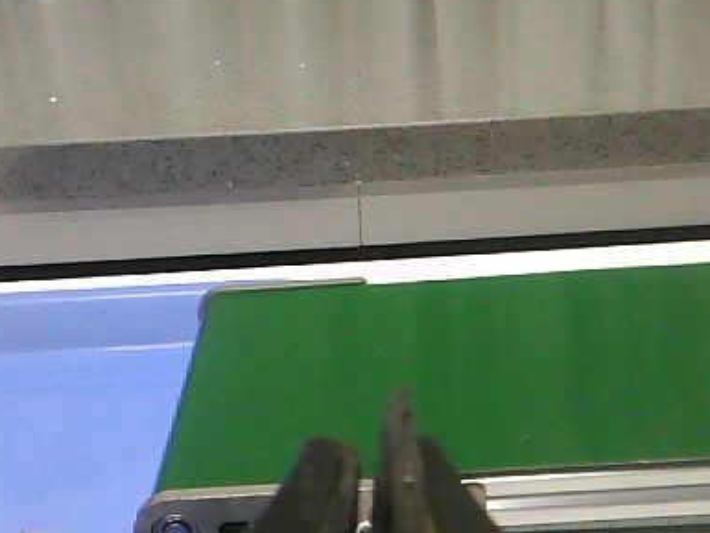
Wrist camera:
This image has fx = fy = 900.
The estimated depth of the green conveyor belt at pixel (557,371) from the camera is 35 cm.
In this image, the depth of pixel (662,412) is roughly 32 cm.
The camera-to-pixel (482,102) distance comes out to 62 cm.
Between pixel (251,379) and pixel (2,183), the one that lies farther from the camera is pixel (2,183).
